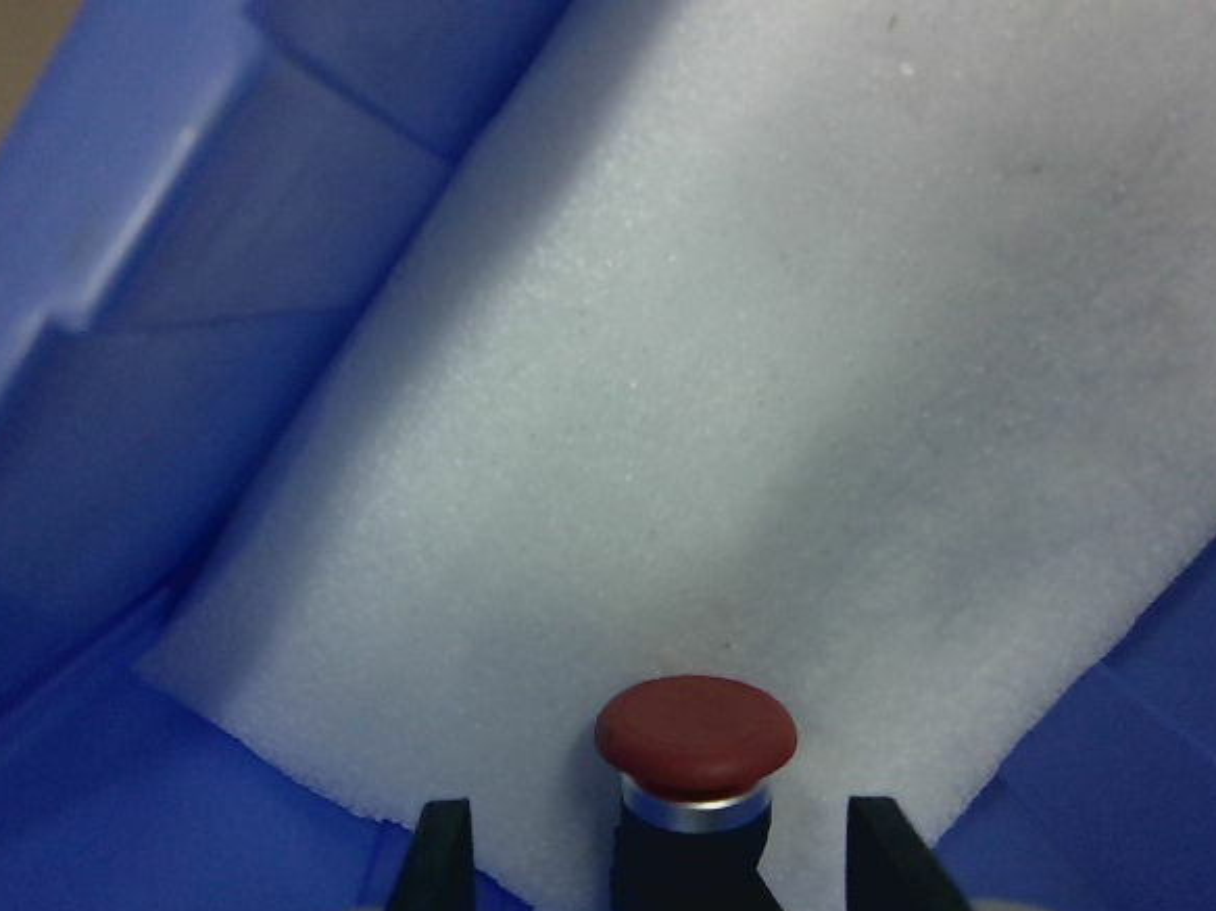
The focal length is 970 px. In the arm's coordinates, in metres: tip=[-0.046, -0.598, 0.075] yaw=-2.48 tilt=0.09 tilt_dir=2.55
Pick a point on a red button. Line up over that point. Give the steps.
Red button: at (695, 734)
Where the gripper would land: (645, 790)
Offset right in the picture ≈ 0.010 m
Offset up in the picture ≈ 0.008 m
Picture right, in the arm's axes = (cos(yaw), sin(yaw)) = (cos(-2.48), sin(-2.48)) = (-0.789, -0.614)
Picture up, in the arm's axes = (-sin(yaw), cos(yaw)) = (0.614, -0.789)
Move = offset right · picture right + offset up · picture up = 0.010 · (-0.789, -0.614) + 0.008 · (0.614, -0.789) = (-0.003, -0.012) m
Goal = tip + move = (-0.046, -0.598) + (-0.003, -0.012) = (-0.049, -0.610) m
Distance to move = √((-0.003)² + (-0.012)²) = 0.012 m
Lined up to begin with (within 0.02 m)? 0.012 < 0.02, so yes
